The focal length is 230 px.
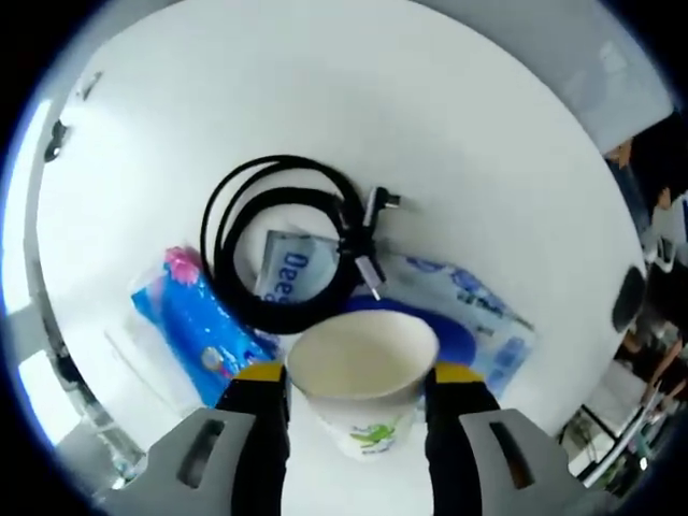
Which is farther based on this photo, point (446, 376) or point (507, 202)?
point (507, 202)

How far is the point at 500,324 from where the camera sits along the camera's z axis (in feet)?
0.465

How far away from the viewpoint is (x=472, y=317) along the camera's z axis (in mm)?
144

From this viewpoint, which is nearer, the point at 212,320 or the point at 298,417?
the point at 212,320

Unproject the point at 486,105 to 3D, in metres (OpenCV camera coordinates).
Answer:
(0.102, -0.121, 0.123)

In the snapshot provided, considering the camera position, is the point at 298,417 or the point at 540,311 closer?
the point at 540,311

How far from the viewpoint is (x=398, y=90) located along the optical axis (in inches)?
4.96

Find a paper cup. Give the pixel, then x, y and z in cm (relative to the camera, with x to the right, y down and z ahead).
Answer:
(363,378), at (0.4, 4.7, 8.3)

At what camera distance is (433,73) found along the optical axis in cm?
12.1

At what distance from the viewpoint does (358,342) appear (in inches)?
4.04

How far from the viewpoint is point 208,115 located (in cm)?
13.2

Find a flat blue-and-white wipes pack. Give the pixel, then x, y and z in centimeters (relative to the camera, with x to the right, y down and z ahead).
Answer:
(472, 312), at (8.3, 3.5, 14.3)

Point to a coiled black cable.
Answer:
[282, 240]

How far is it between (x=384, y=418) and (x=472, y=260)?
0.116 metres

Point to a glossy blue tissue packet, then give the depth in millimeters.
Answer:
[199, 323], 138 millimeters

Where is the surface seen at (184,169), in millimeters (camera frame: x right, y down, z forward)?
(-143, -78, 140)

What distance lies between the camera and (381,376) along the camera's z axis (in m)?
0.083

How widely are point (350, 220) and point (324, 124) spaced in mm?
74

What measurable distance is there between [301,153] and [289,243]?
0.204ft

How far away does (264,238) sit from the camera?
147 mm

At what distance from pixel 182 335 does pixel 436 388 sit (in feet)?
0.588

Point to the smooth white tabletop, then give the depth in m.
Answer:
[323, 98], 0.129 m
